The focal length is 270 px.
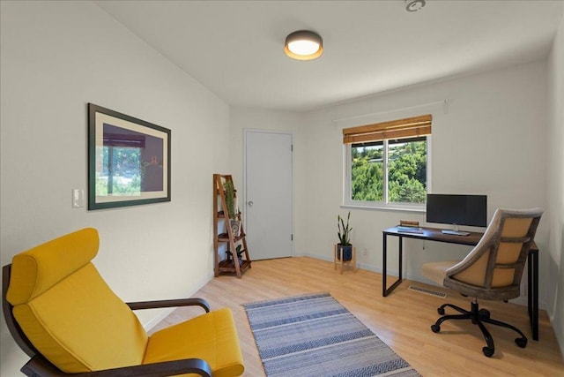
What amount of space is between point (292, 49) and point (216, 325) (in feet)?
6.93

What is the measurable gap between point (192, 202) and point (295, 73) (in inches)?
73.0

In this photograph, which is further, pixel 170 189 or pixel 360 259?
pixel 360 259

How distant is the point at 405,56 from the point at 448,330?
8.10ft

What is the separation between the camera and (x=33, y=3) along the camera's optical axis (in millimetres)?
1380

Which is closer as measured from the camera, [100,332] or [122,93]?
[100,332]

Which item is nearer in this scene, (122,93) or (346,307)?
(122,93)

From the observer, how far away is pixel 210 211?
356cm

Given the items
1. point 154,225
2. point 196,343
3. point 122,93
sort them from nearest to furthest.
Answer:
point 196,343, point 122,93, point 154,225

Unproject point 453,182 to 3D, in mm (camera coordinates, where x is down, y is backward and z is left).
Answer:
(-71, -3082, -1973)

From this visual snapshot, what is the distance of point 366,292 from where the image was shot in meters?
3.06

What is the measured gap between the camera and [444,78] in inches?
119

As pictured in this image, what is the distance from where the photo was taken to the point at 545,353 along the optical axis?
1.95 metres

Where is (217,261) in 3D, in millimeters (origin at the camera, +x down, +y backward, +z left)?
(995, -3645, 882)

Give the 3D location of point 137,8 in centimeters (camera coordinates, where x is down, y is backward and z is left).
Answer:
(-122, -182, 98)

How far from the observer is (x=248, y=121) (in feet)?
14.0

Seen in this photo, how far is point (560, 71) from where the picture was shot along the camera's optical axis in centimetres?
205

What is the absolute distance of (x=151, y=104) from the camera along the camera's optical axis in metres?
2.35

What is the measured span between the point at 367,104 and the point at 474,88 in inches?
49.1

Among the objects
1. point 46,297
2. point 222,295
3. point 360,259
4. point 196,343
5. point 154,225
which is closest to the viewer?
point 46,297

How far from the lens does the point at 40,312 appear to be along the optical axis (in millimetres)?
1003

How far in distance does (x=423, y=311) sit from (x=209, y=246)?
2.54m

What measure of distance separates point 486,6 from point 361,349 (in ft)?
8.45
